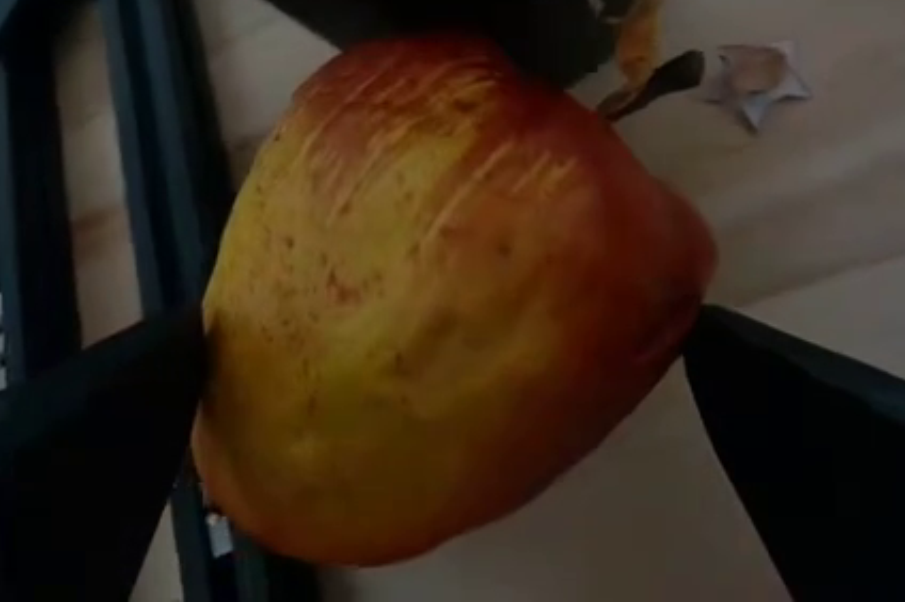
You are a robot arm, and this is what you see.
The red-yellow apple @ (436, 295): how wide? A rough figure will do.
0.06m
